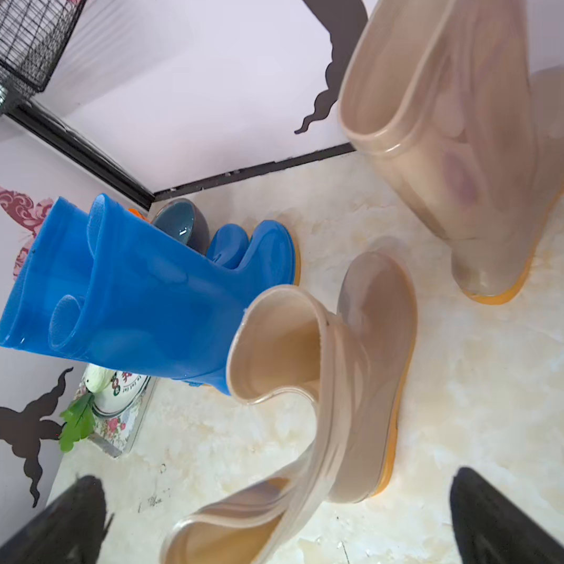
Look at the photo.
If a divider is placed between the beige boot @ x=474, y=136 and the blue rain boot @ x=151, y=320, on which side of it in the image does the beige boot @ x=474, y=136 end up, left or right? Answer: right
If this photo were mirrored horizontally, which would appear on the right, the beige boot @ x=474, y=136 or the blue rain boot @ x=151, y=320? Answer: the blue rain boot
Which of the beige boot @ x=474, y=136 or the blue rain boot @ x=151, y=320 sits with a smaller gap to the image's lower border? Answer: the blue rain boot
